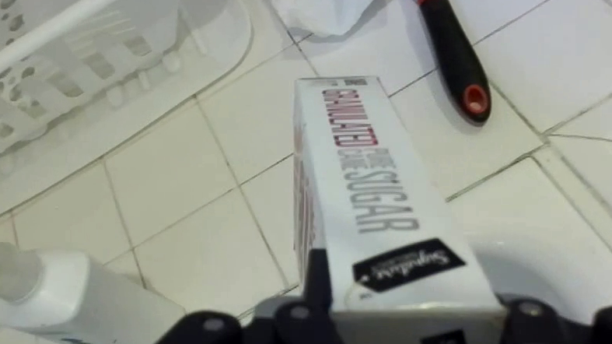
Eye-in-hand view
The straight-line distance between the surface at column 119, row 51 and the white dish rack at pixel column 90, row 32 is 1.8 inches.
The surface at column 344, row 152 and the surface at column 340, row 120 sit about 1.1 inches from each other.
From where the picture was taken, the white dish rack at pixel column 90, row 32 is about 20.2 inches away.
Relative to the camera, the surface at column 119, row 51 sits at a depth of 22.0 inches.
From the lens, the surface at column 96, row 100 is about 23.9 inches away.
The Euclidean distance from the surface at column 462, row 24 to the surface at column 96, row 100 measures 14.7 inches.
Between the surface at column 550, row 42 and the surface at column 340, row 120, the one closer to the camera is the surface at column 340, row 120.
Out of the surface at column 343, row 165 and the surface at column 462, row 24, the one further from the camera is the surface at column 462, row 24.
